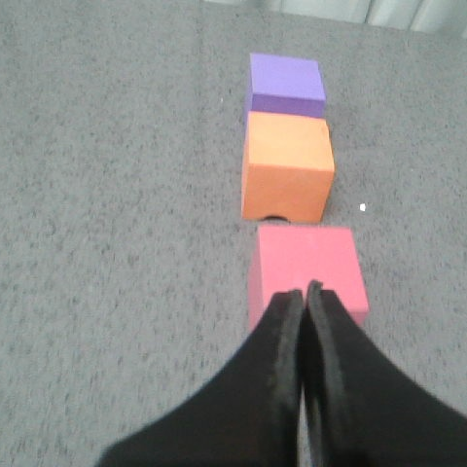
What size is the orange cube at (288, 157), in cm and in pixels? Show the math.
Real size ≈ 7.9 cm
Endpoints: (284, 217), (292, 115)
Size in the image = √((292 − 284)² + (217 − 115)²) = 102 px
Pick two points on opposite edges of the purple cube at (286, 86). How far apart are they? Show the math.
Real size ≈ 6.3 cm
Endpoints: (248, 86), (322, 86)
Size in the image = 322 − 248 = 74 px
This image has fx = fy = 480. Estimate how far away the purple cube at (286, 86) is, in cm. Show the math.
Distance = focal length × real size ÷ size in the image = 480 × 6.3 ÷ 74 = 40.9 cm
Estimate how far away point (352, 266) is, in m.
0.281
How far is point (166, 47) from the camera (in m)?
0.510
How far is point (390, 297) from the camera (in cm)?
34.4
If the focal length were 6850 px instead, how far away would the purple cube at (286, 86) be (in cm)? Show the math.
Distance = focal length × real size ÷ size in the image = 6850 × 6.3 ÷ 74 = 583.2 cm
